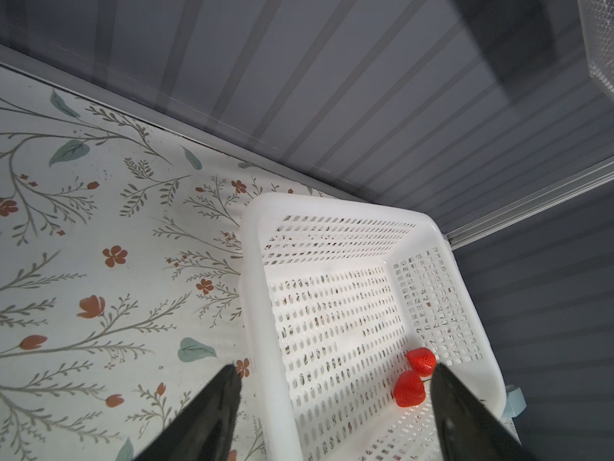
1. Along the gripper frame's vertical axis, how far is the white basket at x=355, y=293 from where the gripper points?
0.162 m down.
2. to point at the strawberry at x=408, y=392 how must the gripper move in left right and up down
0.099 m to the right, 0.242 m down.
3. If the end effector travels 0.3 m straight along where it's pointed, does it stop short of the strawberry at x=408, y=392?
No.
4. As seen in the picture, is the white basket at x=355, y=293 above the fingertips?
Yes.
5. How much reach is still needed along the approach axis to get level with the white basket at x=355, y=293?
0.238 m.
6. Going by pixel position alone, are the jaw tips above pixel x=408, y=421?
Yes.
